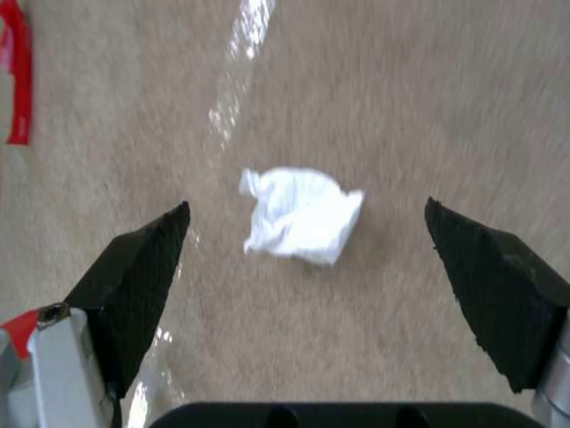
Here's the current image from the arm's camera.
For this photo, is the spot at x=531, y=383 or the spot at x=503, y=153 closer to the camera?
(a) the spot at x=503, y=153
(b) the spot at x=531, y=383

b

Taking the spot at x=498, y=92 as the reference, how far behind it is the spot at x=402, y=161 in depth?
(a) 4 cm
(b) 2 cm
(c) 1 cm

a

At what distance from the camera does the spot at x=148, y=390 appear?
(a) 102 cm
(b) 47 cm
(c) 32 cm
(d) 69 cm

b

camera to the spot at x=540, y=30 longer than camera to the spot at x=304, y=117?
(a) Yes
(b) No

b

